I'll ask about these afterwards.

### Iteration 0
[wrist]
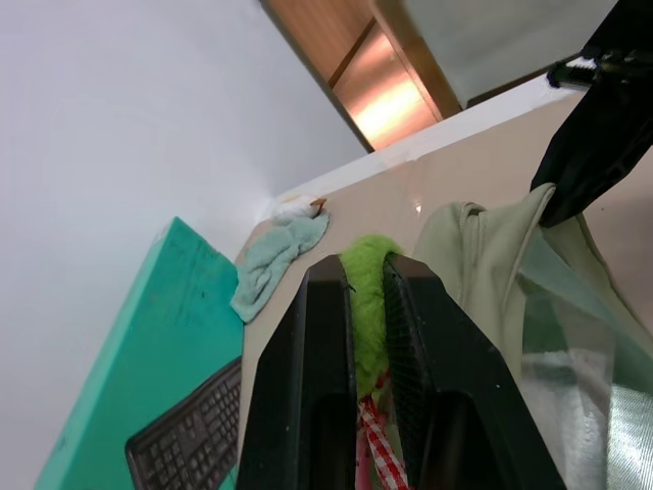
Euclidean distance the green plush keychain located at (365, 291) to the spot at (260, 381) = 1.3 inches

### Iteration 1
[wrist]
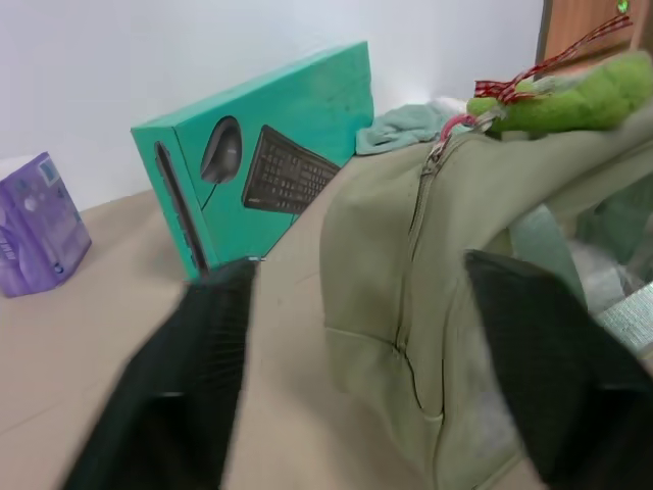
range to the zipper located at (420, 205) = 6.6 inches
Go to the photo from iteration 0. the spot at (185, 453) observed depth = 14.1 inches
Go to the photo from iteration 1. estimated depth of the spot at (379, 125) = 26.6 inches
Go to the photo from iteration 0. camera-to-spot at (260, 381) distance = 2.5 inches
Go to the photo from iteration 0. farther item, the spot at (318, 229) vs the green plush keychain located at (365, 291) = The spot at (318, 229)
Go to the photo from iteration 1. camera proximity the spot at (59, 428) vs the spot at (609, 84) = The spot at (609, 84)
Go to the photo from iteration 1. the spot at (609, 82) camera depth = 6.6 inches
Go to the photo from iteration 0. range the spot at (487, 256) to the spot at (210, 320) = 16.7 inches
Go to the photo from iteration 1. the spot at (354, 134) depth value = 25.4 inches
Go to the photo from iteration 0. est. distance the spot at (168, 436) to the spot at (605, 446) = 13.1 inches
